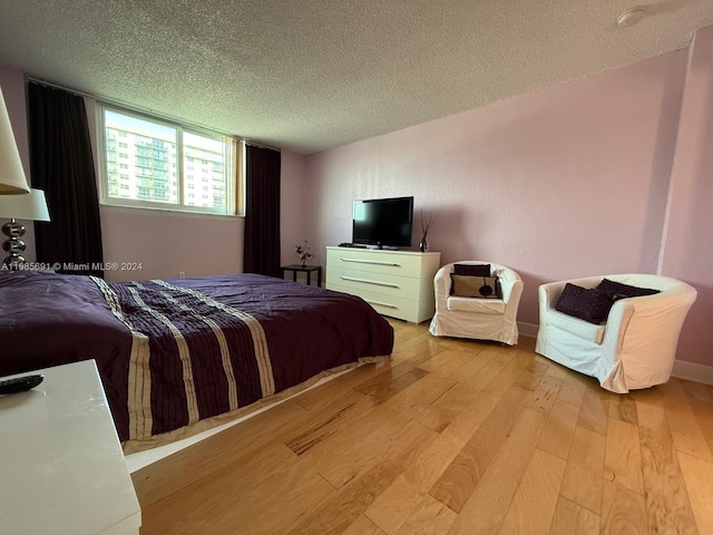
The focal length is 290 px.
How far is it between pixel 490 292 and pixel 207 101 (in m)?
3.35

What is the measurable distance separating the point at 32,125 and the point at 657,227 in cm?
537

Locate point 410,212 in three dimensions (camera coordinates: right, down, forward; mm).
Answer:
(619, -632, 3365)

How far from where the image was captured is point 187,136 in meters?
3.65

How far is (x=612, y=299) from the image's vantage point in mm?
2107

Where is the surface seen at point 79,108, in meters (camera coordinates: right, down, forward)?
(-2.68, -1.54, 2.84)

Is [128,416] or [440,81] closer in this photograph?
[128,416]

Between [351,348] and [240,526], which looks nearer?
[240,526]

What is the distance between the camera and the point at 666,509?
1.05 meters

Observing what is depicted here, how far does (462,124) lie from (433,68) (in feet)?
3.27

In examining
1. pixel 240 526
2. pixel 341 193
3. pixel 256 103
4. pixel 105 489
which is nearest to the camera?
pixel 105 489

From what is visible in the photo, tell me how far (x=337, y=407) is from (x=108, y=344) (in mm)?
1074

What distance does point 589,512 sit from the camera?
1029mm

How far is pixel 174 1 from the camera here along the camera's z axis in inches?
67.8

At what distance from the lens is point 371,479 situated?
1149mm

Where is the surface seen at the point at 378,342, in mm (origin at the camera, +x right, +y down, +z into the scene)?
(152, 528, 2061)

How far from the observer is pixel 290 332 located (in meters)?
1.58

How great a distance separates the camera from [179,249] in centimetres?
363

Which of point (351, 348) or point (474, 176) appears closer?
point (351, 348)

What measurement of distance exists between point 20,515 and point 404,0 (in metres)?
2.40

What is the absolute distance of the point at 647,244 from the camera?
2.32 m

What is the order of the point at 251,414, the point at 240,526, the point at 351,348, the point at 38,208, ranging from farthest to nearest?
1. the point at 38,208
2. the point at 351,348
3. the point at 251,414
4. the point at 240,526

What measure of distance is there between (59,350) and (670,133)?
149 inches
